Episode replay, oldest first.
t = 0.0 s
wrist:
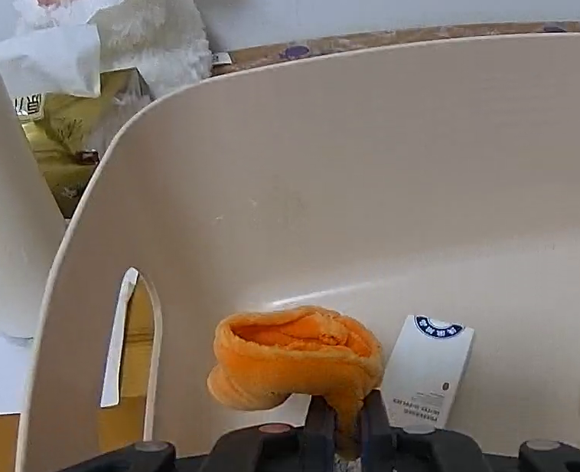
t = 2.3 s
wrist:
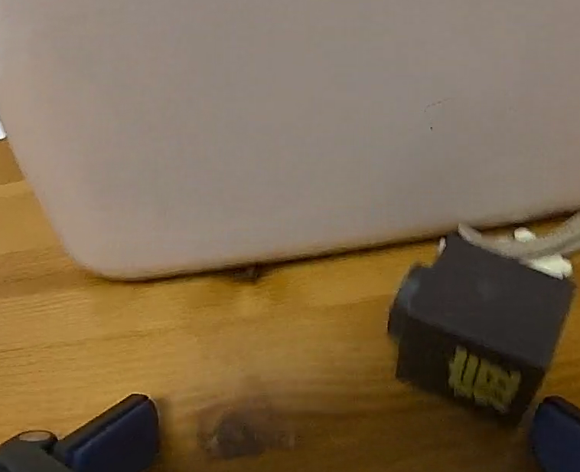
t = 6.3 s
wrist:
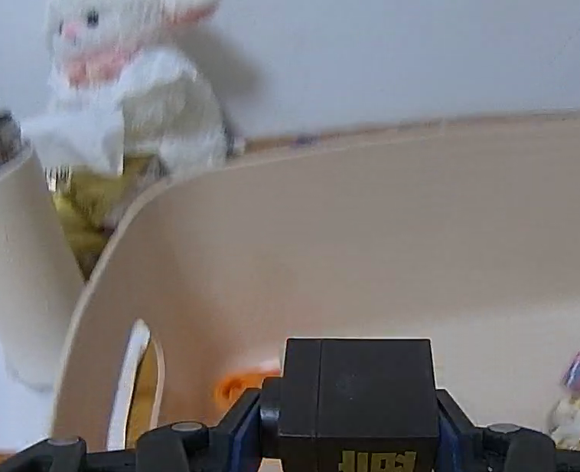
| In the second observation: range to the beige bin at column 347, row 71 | 0.14 m. |
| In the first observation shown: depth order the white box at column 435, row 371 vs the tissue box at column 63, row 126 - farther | The tissue box. |
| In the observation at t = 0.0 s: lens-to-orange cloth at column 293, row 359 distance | 0.14 m. |
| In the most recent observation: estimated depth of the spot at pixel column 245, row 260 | 0.28 m. |
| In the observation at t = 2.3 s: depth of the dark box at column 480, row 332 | 0.13 m. |
